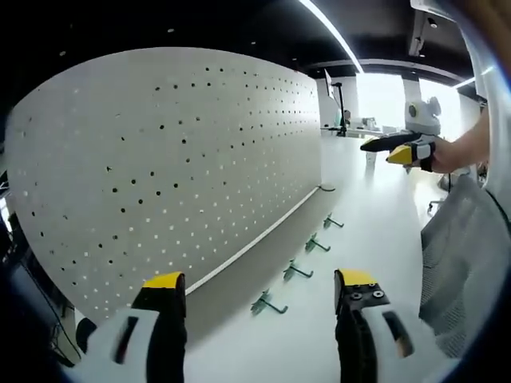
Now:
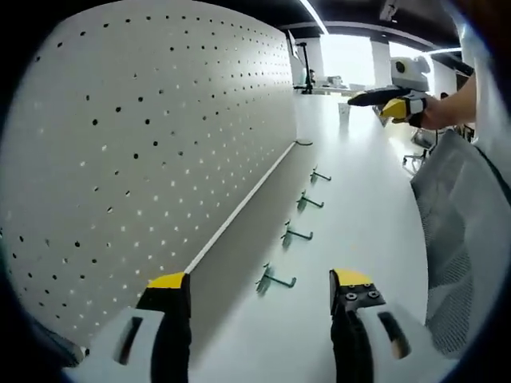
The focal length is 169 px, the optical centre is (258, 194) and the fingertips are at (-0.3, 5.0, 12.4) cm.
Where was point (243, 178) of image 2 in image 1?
[262, 217]
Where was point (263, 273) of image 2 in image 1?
[259, 297]
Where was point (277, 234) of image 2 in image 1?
[281, 268]
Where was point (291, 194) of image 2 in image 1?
[303, 235]
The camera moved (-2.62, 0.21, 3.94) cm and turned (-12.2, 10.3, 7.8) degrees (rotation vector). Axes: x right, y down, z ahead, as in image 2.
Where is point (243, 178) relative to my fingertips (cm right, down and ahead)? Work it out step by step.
In image 1: (262, 217)
Lens distortion: small
Corrected for the turn = (262, 217) rotated by (12.2, -10.3, -7.8) degrees = (232, 182)
Shift in x = 232 - 243 = -11 px
Pixels from centre = 232 - 258 = -26 px
Depth = (focal length * move right - pixels from centre * move ahead) / shift = (169 * (-2.62) - (-26) * 3.94) / (-11) = (-442.78 - (-102.44)) / (-11) = -340.34 / (-11) = 30.9 cm
Right of the camera ≈ -2.6 cm
Down from the camera ≈ -3.1 cm
From the fingertips = (right, down, depth) - fingertips = (-2.6, -3.1, 30.9) - (-0.3, 5.0, 12.4) = (-2.3, -8.1, 18.5) cm
Between the fingers? no
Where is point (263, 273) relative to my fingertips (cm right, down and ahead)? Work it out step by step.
In image 1: (259, 297)
Lens distortion: too large to triangulate
Depth by eye ≈ 20.6 cm
Right of the camera ≈ 0.7 cm
Down from the camera ≈ 10.4 cm
From the fingertips = (right, down, depth) - fingertips = (0.7, 10.4, 20.6) - (-0.3, 5.0, 12.4) = (1.0, 5.4, 8.2) cm
Between the fingers? no
